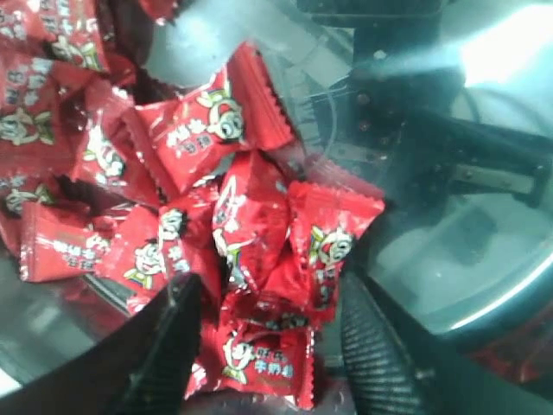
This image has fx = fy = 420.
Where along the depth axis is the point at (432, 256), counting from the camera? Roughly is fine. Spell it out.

One hundred thirty millimetres.

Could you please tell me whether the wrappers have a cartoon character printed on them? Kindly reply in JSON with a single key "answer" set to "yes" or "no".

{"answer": "yes"}

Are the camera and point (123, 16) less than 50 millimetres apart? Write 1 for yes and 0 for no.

0

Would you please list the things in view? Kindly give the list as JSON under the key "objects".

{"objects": ["small red wrapped packets", "clear, shiny round container", "dark gripper fingers"]}

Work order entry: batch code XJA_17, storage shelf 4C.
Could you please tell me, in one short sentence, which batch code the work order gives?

The batch code is XJA_17.

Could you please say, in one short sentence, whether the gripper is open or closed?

The gripper is open, with a gap between its two fingers.

